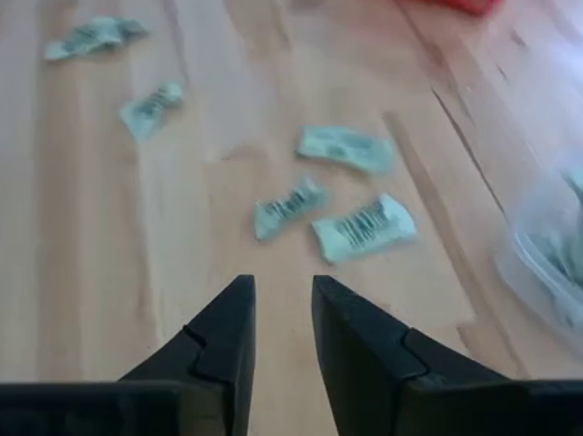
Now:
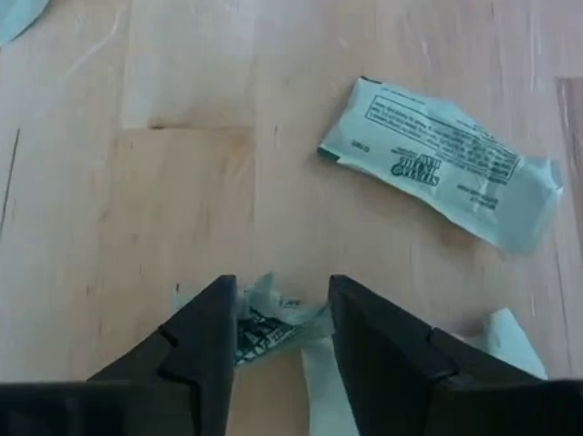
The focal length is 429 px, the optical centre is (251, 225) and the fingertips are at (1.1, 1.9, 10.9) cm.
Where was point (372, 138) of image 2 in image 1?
[317, 144]
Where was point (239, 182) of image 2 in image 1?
[266, 173]
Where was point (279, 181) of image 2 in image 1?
[283, 169]
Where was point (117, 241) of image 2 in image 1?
[218, 207]
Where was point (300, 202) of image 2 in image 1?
[294, 175]
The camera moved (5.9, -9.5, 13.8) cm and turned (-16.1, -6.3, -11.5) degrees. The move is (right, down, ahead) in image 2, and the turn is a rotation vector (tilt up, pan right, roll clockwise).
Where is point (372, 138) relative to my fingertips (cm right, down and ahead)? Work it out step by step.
In image 1: (317, 144)
Lens distortion: small
With the camera's turn undone = (317, 144) rotated by (16.1, 6.3, 11.5) degrees = (405, 28)
Parallax in y = 28 - 138 = -110 px
Pixels from centre = 28 - 225 = -197 px
Depth = (focal length * move down - pixels from centre * move ahead) / parallax = (429 * (-9.5) - (-197) * 13.8) / (-110) = (-4075.5 - (-2718.6)) / (-110) = -1356.9 / (-110) = 12.3 cm
Right of the camera = (x - centre x) * depth / focal length = (372 - 251) * 12.3 / 429 = 3.5 cm
Down from the camera = (y - centre y) * depth / focal length = (138 - 225) * 12.3 / 429 = -2.5 cm
Offset = (right, down, depth) - fingertips = (3.5, -2.5, 12.3) - (1.1, 1.9, 10.9) = (2.4, -4.4, 1.4) cm
Between the fingers? no
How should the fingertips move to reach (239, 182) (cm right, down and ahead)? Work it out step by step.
In image 1: (266, 173)
Lens distortion: small
With the camera's turn undone = (266, 173) rotated by (16.1, 6.3, 11.5) degrees = (341, 52)
Parallax in y = 52 - 182 = -130 px
Pixels from centre = 52 - 225 = -173 px
Depth = (focal length * move down - pixels from centre * move ahead) / parallax = (429 * (-9.5) - (-173) * 13.8) / (-130) = (-4075.5 - (-2387.4)) / (-130) = -1688.1 / (-130) = 13.0 cm
Right of the camera = (x - centre x) * depth / focal length = (239 - 251) * 13.0 / 429 = -0.4 cm
Down from the camera = (y - centre y) * depth / focal length = (182 - 225) * 13.0 / 429 = -1.3 cm
Offset = (right, down, depth) - fingertips = (-0.4, -1.3, 13.0) - (1.1, 1.9, 10.9) = (-1.5, -3.2, 2.1) cm
Between the fingers? no
